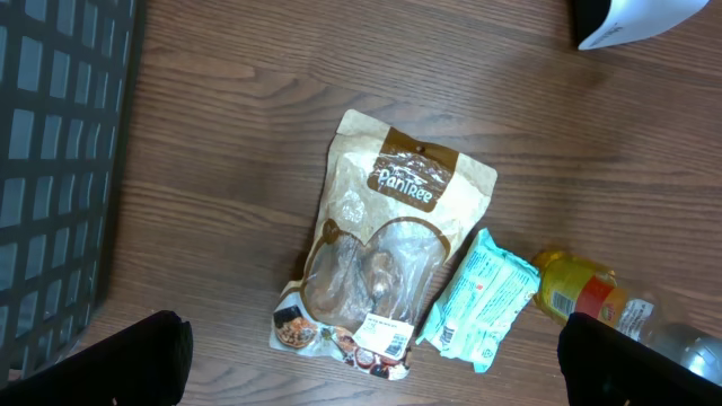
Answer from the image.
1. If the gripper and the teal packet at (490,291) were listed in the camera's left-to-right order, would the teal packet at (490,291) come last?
yes
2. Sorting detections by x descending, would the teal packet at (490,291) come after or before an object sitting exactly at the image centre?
before
